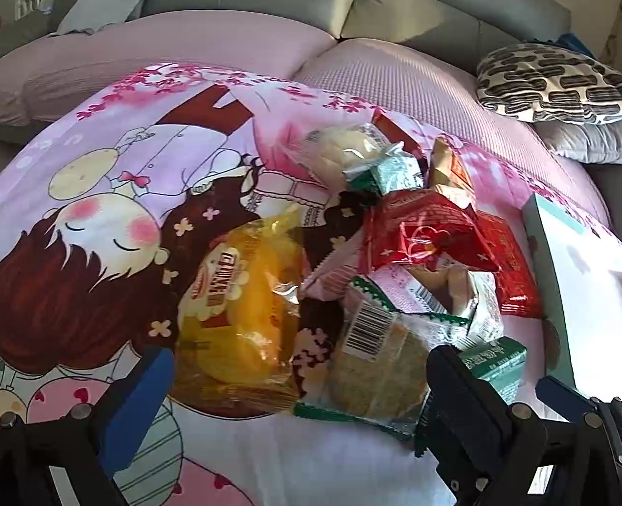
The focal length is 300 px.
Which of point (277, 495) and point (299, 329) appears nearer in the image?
point (277, 495)

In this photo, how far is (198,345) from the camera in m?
0.118

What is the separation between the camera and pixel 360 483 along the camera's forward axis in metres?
0.121

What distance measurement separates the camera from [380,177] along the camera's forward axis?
0.634ft

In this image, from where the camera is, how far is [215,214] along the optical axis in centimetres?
20.4

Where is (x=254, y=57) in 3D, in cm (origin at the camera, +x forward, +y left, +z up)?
(46.0, 10.0, 35.9)

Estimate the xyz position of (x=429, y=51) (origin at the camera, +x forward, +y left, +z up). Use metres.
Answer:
(0.701, -0.362, 0.604)

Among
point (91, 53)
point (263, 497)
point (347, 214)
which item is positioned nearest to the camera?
point (263, 497)

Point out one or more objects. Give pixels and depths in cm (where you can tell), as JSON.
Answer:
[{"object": "clear biscuit packet", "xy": [378, 356]}, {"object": "yellow cake packet", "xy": [246, 307], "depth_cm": 12.2}]

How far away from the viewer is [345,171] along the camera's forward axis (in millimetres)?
196

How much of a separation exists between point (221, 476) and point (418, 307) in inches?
5.25

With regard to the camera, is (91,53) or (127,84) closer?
(127,84)

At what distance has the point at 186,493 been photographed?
10.0cm

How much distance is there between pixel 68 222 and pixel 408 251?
0.739ft

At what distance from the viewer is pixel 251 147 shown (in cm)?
24.4

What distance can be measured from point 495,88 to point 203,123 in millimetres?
544

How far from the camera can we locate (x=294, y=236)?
165 millimetres

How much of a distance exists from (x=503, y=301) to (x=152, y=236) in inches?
10.31
